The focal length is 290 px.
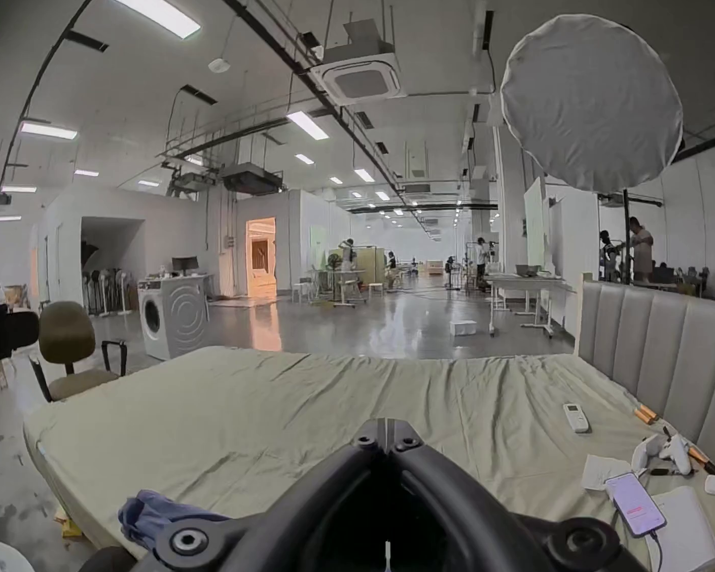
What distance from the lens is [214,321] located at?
489.8 centimetres

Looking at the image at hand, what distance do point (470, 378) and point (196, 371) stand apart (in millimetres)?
1150

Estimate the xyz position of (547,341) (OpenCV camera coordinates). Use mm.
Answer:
(2208, 631, 2819)

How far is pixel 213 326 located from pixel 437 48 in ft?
22.004

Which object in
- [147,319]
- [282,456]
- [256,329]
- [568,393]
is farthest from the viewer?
[256,329]

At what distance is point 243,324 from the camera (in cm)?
474.7

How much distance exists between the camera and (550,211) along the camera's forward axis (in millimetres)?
3670

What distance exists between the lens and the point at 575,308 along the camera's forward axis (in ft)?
8.658

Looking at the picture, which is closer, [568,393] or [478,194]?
[568,393]

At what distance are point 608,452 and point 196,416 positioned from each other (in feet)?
3.644

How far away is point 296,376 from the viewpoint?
1.089 metres

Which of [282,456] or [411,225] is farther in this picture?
[411,225]

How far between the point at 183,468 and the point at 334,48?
4.080m

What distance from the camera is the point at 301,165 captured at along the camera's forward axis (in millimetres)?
8262

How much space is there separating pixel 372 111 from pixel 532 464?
27.440 feet

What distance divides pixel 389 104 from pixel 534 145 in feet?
22.554

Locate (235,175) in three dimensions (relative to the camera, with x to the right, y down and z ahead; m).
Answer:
(-3.186, -2.855, 6.720)

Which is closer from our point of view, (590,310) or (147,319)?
(590,310)

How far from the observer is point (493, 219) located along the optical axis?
7.219 metres

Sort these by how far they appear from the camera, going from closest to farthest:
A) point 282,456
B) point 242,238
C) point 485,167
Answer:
point 282,456
point 485,167
point 242,238

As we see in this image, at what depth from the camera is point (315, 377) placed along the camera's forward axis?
1078 mm

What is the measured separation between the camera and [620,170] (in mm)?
833

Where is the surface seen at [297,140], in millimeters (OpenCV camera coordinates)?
(-1852, -4314, 7781)
